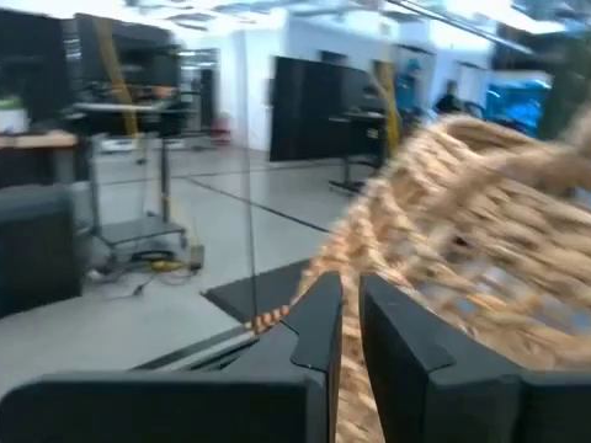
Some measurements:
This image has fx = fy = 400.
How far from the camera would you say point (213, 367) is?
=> Approx. 1.1 feet
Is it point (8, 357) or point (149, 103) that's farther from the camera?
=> Point (149, 103)
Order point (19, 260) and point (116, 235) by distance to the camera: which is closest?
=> Point (19, 260)
